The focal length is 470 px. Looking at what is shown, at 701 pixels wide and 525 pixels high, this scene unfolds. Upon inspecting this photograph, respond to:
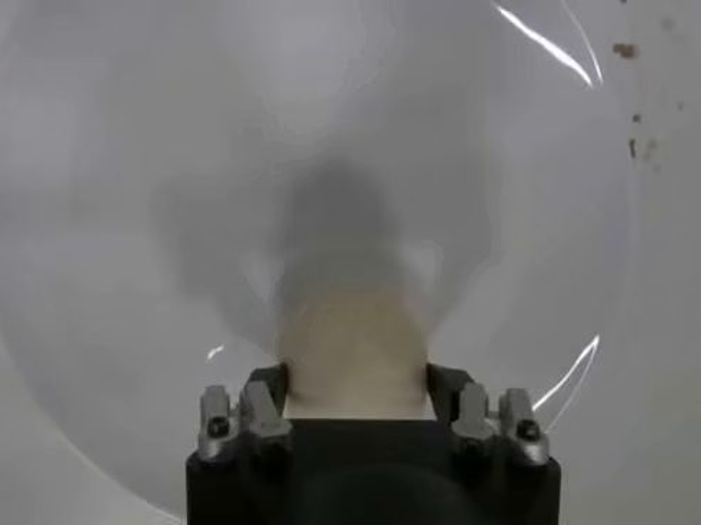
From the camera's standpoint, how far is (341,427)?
0.539ft

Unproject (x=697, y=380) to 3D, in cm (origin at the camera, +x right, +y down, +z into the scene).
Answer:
(21.7, 7.4, 30.0)

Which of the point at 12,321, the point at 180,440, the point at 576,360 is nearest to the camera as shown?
the point at 12,321

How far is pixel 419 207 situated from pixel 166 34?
15.0 centimetres

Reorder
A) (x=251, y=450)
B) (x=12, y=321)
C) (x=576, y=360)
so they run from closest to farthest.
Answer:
(x=251, y=450) < (x=12, y=321) < (x=576, y=360)

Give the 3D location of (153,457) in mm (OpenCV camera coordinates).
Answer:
(-99, 98, 233)

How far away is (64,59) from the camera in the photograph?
0.676ft

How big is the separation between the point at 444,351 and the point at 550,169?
0.381 feet

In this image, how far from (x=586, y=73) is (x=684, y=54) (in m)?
0.071

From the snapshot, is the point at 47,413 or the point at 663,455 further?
the point at 663,455

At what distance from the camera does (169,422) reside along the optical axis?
0.235 metres

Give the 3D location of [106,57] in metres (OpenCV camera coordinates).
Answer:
(-0.112, -0.094, 0.213)

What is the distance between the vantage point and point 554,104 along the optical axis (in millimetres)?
257

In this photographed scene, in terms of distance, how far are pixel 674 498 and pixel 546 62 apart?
273mm

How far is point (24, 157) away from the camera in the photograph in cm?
20.5

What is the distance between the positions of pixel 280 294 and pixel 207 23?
136 mm

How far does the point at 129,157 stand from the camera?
0.224 meters

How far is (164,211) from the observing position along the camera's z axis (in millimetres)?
231

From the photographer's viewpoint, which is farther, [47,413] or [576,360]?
[576,360]

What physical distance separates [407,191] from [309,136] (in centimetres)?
5.9

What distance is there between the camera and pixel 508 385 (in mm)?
268

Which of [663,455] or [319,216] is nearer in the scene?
[319,216]

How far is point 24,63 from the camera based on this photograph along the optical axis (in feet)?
0.655
